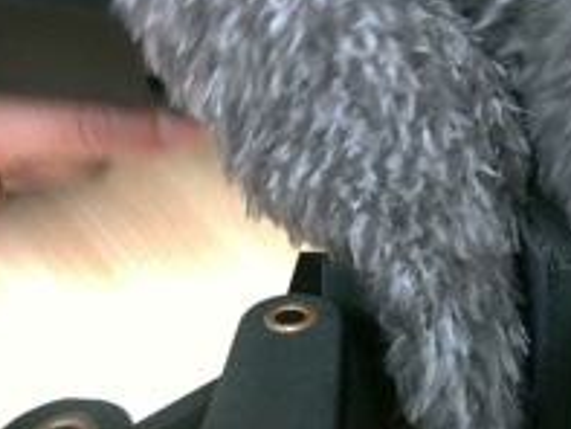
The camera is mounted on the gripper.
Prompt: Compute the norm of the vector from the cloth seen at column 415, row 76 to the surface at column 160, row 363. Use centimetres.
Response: Straight line: 13.5 centimeters.

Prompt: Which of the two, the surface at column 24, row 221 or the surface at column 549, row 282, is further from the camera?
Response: It's the surface at column 24, row 221.

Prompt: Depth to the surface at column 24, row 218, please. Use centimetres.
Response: It's roughly 21.7 centimeters from the lens.

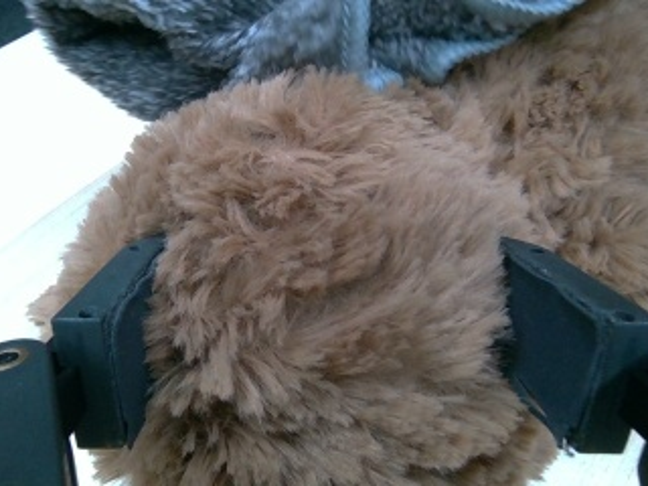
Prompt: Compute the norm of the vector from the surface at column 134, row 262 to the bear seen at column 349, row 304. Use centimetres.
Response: Straight line: 3.9 centimeters.

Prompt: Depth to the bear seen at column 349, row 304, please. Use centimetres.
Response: It's roughly 7.5 centimeters from the lens.

